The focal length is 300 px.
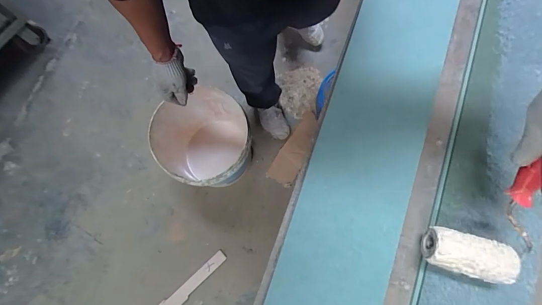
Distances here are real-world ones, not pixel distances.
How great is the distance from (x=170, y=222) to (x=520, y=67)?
1.147 meters

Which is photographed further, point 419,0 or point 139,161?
point 139,161

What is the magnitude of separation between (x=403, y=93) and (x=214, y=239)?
913 mm

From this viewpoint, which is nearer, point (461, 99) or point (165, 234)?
point (461, 99)

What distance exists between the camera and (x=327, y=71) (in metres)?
1.332

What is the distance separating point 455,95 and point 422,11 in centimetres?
15.3

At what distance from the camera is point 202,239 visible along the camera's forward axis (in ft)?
3.805

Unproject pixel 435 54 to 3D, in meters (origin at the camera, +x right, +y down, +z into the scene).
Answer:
(0.268, -0.160, 0.488)

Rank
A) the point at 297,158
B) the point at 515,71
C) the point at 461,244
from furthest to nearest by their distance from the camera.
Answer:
the point at 297,158 → the point at 515,71 → the point at 461,244

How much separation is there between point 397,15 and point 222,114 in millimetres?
785

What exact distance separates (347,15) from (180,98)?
3.211 feet

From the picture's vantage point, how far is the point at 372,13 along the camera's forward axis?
1.678 feet

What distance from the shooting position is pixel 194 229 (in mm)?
1168

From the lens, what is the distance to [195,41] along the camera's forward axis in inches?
50.91

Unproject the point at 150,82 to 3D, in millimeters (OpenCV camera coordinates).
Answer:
(-545, -316, 1347)

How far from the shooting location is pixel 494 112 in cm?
48.9

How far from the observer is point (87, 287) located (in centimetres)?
111.8

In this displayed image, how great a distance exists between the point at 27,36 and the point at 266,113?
1205 mm

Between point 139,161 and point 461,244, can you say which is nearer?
point 461,244

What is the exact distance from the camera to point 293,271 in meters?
0.417

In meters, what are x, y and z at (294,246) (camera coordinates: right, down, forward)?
(0.034, 0.134, 0.425)

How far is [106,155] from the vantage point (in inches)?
51.08

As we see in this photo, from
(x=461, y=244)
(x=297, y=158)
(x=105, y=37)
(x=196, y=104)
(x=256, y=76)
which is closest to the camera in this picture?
(x=461, y=244)
